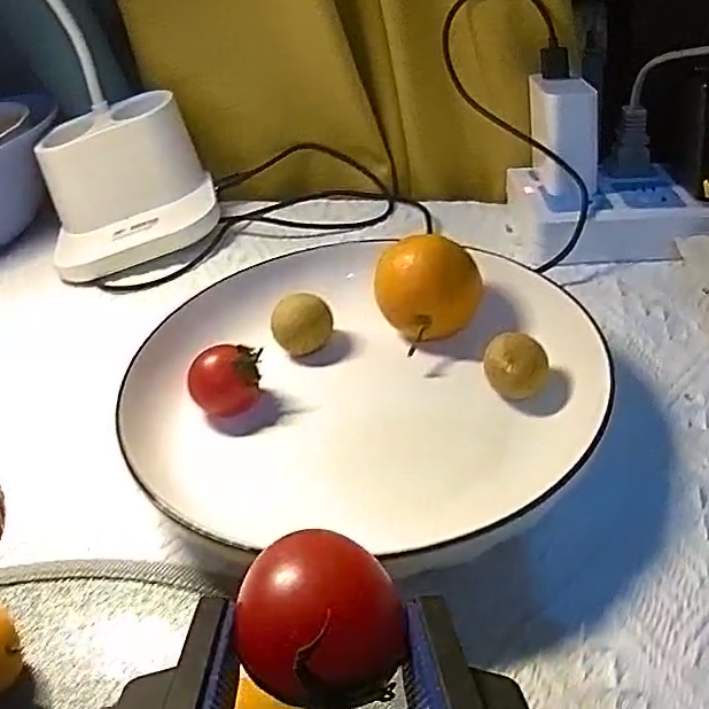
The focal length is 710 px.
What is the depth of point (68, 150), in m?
0.374
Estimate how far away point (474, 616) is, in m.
0.200
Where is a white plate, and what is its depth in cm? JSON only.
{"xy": [395, 449], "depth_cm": 24.9}
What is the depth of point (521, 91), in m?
0.340
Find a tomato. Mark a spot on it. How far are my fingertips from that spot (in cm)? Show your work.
Where the fingertips would meet: pixel (325, 624), depth ≈ 12.9 cm
Tomato: pixel (318, 620), depth ≈ 10.8 cm
Ahead = object depth − fingertip depth = 10.8 − 12.9 = -2.1 cm
Right of the fingertips ≈ -0.1 cm
Down from the fingertips ≈ -0.7 cm
Total distance = √(ahead² + right² + down²) = √((-2.1)² + (-0.1)² + (-0.7)²) = 2.2 cm
